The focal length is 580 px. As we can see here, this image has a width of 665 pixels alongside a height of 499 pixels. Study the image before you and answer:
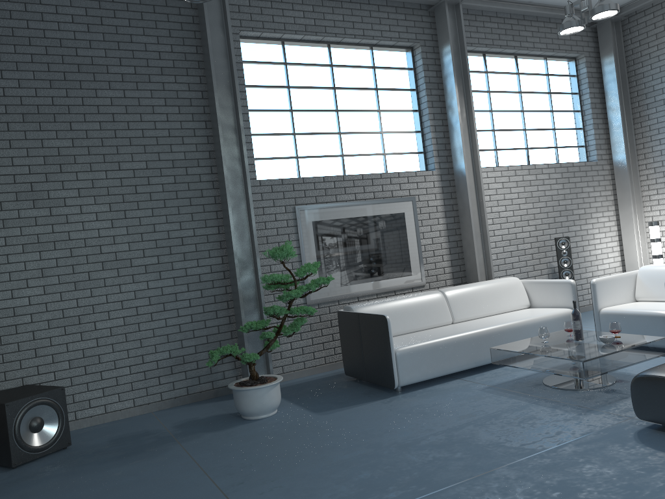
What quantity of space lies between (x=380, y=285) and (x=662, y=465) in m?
3.66

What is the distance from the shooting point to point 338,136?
6.35 meters

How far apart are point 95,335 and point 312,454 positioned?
7.91 feet

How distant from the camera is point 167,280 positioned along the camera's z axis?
5.24 m

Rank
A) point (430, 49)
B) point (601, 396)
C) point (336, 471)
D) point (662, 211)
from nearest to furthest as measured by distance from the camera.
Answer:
point (336, 471)
point (601, 396)
point (430, 49)
point (662, 211)

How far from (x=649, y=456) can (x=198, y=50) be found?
15.9 feet

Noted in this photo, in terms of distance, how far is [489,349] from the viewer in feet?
16.8

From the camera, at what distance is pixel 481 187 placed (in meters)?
6.60

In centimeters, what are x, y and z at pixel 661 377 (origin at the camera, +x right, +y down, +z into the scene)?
(182, 71, 319)

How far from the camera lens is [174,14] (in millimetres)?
5396

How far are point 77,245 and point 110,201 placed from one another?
464 mm

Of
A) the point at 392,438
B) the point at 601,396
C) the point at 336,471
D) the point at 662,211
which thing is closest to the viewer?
the point at 336,471

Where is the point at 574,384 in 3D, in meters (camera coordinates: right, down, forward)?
(1.82, 1.02, 4.34)

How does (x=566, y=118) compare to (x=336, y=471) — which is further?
(x=566, y=118)

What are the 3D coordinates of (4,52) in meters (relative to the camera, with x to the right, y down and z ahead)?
(-2.70, -1.62, 4.74)

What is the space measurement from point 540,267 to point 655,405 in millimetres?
4282

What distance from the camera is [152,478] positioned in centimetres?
348

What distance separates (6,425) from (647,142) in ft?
26.4

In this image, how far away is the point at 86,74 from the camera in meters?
5.02

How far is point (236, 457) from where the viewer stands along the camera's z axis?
3.68 metres

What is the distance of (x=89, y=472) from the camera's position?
12.2ft

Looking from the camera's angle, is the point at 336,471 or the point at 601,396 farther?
the point at 601,396

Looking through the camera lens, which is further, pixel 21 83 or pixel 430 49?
pixel 430 49
